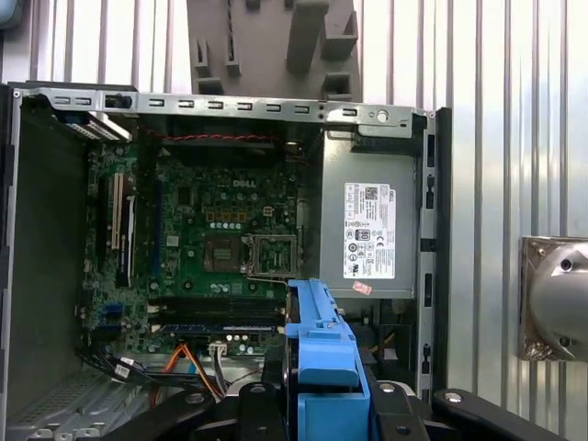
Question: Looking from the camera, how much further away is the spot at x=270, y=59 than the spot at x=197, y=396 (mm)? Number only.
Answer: 338

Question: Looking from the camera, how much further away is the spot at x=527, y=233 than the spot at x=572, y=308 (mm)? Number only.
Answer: 67

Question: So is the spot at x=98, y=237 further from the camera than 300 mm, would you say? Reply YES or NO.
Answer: YES

